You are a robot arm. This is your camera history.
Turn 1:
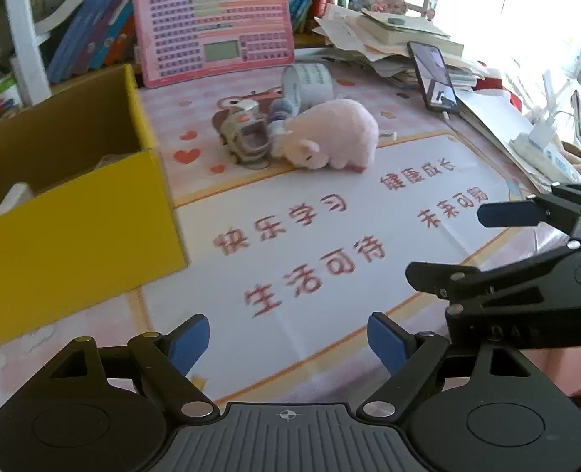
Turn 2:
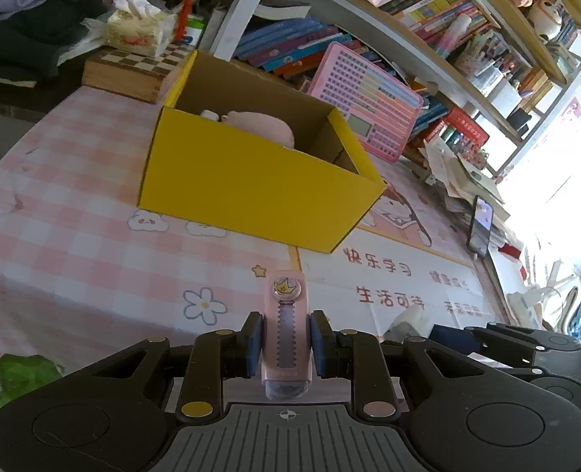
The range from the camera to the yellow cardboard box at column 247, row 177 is 0.29 meters.
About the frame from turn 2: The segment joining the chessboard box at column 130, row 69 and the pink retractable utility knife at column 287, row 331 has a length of 0.48 meters.
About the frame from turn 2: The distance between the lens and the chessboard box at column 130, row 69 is 0.40 meters.
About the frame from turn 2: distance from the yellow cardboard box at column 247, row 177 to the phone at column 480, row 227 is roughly 0.67 meters
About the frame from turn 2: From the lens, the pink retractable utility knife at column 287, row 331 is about 0.12 meters away.
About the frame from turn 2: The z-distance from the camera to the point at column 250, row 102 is 0.43 meters.
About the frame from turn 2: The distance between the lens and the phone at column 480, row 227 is 0.70 meters.
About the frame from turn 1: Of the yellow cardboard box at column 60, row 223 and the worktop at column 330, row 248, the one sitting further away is the worktop.
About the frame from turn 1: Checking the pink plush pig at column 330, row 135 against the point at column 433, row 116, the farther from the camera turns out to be the point at column 433, row 116.
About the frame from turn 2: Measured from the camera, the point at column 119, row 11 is 0.37 meters away.
